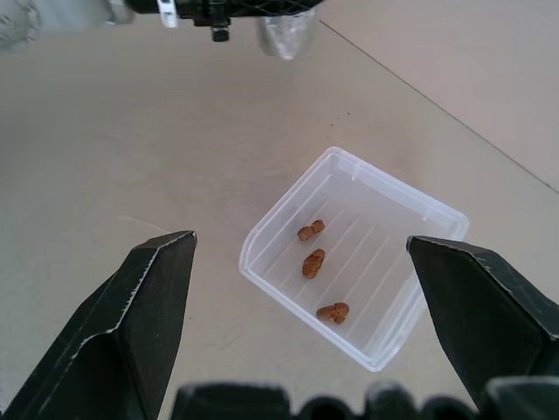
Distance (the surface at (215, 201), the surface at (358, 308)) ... 14.5 centimetres
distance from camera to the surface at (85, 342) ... 5.7 centimetres
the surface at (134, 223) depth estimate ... 28.2 centimetres
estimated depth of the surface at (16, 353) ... 22.6 centimetres
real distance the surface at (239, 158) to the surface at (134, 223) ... 10.8 centimetres
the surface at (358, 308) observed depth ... 25.1 centimetres
